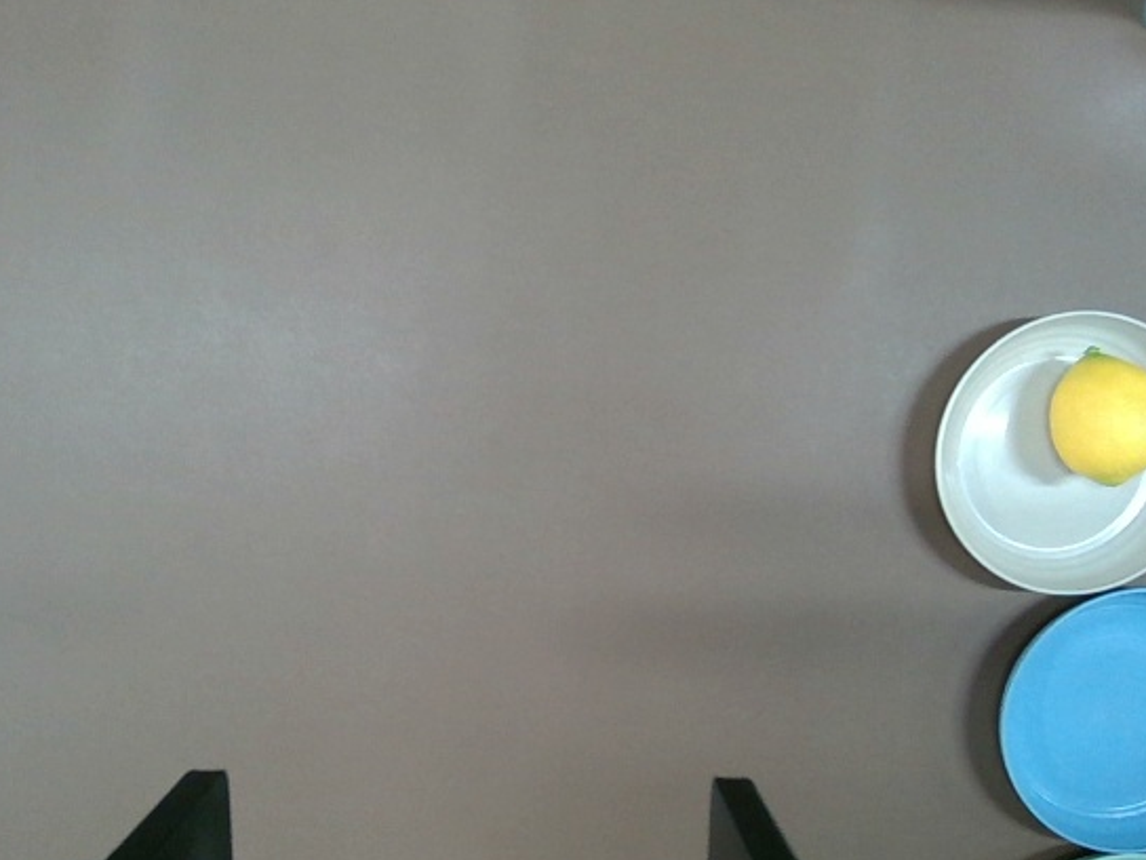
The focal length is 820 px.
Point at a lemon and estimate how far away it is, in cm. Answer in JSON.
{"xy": [1109, 405], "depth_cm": 53.0}
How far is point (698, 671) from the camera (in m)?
0.600
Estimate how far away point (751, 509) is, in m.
0.589
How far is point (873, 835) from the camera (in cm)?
61.3
